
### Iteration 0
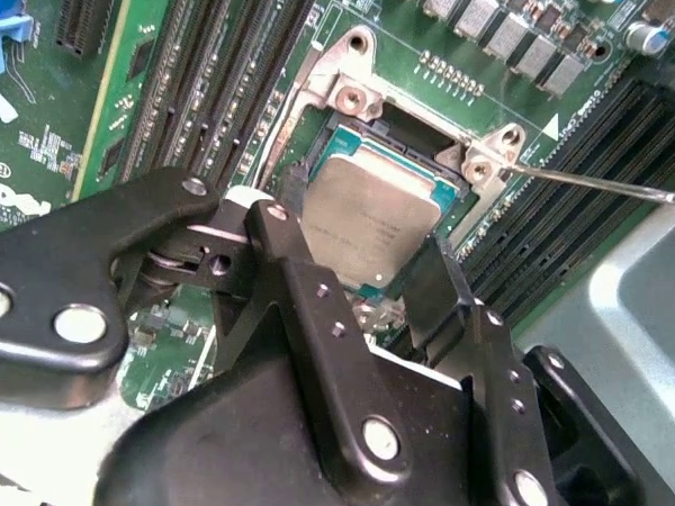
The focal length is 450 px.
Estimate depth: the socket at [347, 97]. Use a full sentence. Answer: From where the picture was taken, the socket at [347, 97] is about 12.8 cm away.
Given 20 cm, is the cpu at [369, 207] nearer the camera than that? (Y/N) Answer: Y
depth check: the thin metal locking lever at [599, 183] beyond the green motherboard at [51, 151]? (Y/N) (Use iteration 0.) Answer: N
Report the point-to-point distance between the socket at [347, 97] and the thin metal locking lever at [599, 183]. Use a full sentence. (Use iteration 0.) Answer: Measured point to point, the socket at [347, 97] and the thin metal locking lever at [599, 183] are 7.0 cm apart.

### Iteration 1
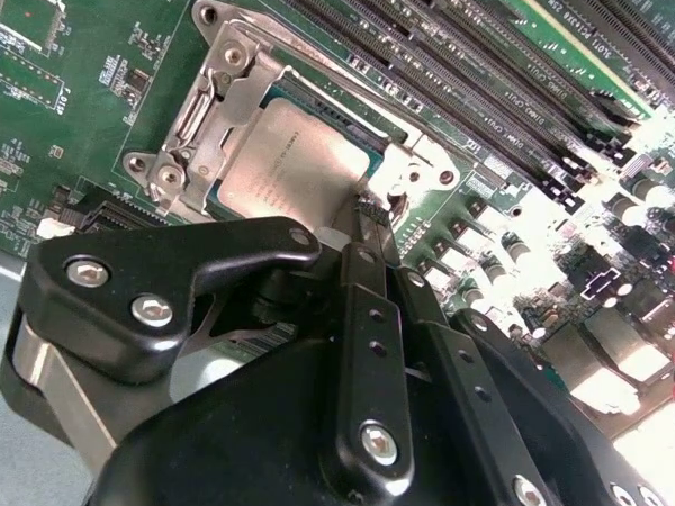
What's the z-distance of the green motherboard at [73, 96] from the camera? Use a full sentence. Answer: From the look of it, the green motherboard at [73, 96] is 14.3 cm from the camera.

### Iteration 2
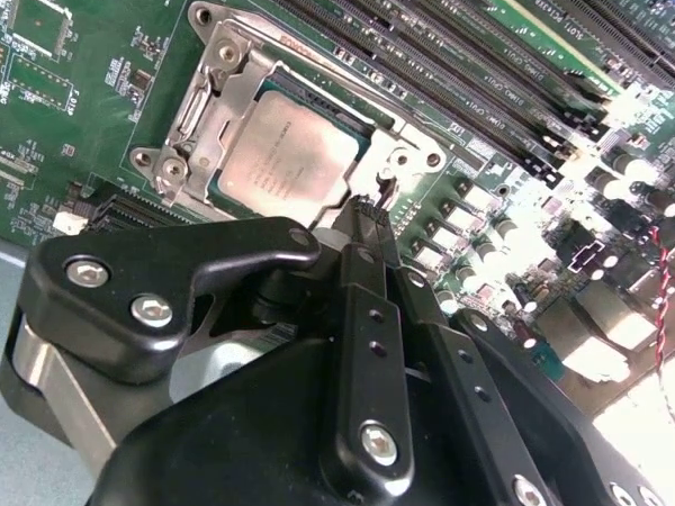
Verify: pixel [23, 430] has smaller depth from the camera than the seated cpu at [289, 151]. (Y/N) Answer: N

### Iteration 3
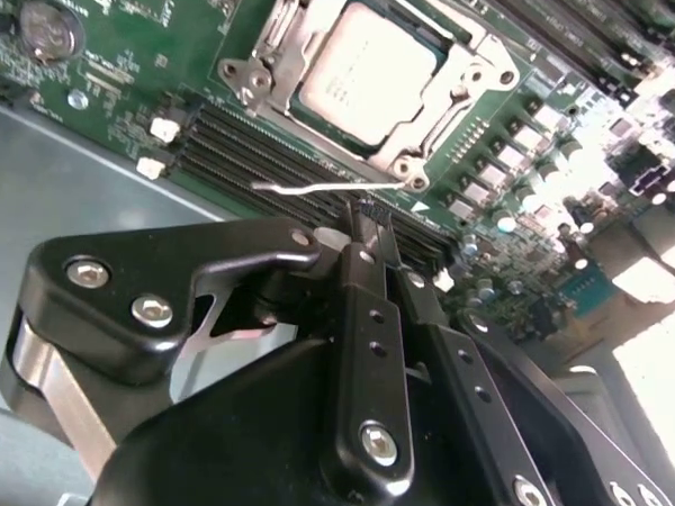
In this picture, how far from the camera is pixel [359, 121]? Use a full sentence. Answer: Pixel [359, 121] sits 18.0 cm from the camera.
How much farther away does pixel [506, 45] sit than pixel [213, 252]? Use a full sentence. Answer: The offset in depth of pixel [506, 45] relative to pixel [213, 252] is 7.2 cm.
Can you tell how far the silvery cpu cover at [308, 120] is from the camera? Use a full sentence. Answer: The camera sees the silvery cpu cover at [308, 120] at a depth of 18.6 cm.
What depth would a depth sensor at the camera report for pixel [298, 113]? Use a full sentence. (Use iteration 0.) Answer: Pixel [298, 113] sits 13.3 cm from the camera.

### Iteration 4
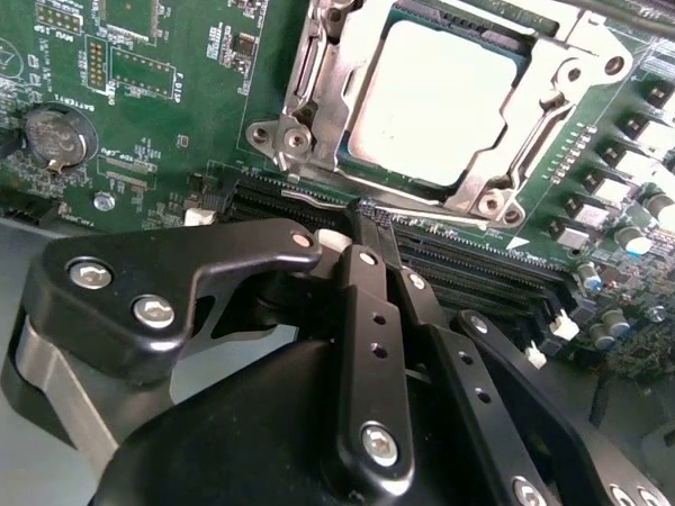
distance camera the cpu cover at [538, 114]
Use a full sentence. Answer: The scene depth at the cpu cover at [538, 114] is 13.4 cm.
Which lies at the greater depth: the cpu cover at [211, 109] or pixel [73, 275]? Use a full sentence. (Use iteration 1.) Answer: As for the cpu cover at [211, 109] and pixel [73, 275], the farther away is the cpu cover at [211, 109].
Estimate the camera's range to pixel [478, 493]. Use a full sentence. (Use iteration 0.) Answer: From the lens, pixel [478, 493] is about 7.0 cm away.

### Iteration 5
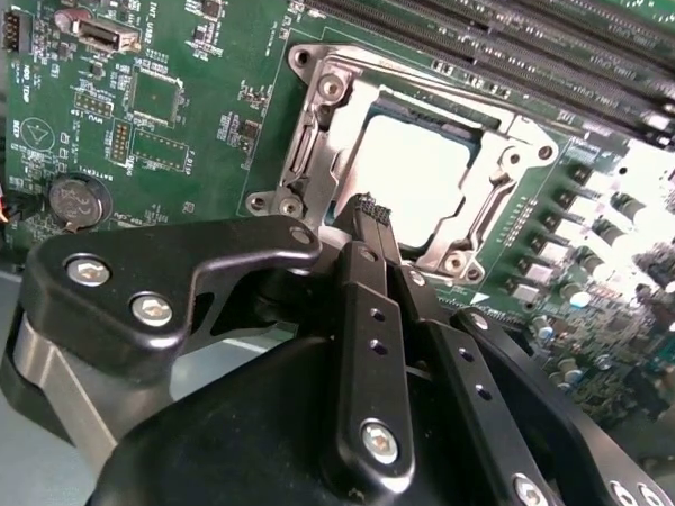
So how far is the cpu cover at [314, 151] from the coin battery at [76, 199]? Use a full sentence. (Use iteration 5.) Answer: In the real scene, the cpu cover at [314, 151] and the coin battery at [76, 199] are separated by 9.4 cm, point to point.
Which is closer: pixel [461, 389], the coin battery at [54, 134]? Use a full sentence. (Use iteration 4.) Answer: Measured from the camera, the closer of pixel [461, 389] and the coin battery at [54, 134] is pixel [461, 389].
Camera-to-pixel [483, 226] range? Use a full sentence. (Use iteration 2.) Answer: The camera's distance to pixel [483, 226] comes out to 18.5 cm.
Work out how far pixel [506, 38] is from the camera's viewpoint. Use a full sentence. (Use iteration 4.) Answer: Looking through the camera, pixel [506, 38] is about 12.4 cm away.
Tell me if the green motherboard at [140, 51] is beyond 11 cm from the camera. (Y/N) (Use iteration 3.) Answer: Y
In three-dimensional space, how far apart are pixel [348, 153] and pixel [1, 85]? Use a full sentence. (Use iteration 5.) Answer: The straight-line distance between pixel [348, 153] and pixel [1, 85] is 13.7 cm.
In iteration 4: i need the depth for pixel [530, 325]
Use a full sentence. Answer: The distance from the camera to pixel [530, 325] is 18.8 cm.
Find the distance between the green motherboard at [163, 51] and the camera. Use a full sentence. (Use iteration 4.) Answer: The image puts the green motherboard at [163, 51] at a depth of 13.5 cm.
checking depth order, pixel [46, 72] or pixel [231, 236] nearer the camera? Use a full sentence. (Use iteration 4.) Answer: Checking pixel [46, 72] against pixel [231, 236], the one with less depth is pixel [231, 236].
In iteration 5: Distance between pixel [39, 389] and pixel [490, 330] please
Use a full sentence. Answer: distance from pixel [39, 389] to pixel [490, 330] is roughly 10.5 cm
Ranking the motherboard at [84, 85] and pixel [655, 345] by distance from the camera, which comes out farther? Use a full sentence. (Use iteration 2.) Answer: Comparing pixel [655, 345] and the motherboard at [84, 85], the more distant object is pixel [655, 345].
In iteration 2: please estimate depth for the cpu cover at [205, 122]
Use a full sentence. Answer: The range from the camera to the cpu cover at [205, 122] is 15.4 cm.
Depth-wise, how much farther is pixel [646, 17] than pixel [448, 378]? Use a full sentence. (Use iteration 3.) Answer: How much farther pixel [646, 17] is than pixel [448, 378] from the camera: 6.9 cm.
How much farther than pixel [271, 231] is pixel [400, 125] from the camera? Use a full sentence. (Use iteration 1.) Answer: Relative to pixel [271, 231], pixel [400, 125] is further back by 3.6 cm.
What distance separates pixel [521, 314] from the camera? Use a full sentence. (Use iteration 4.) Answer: Seen from the camera, pixel [521, 314] lies at a depth of 18.7 cm.
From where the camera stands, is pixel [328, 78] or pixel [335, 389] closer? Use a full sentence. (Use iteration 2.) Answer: Of the two, pixel [328, 78] and pixel [335, 389], the one nearest the camera is pixel [335, 389].
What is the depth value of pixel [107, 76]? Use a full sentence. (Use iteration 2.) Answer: Seen from the camera, pixel [107, 76] lies at a depth of 15.1 cm.
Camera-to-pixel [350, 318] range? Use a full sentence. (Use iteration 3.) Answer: From the lens, pixel [350, 318] is about 9.1 cm away.
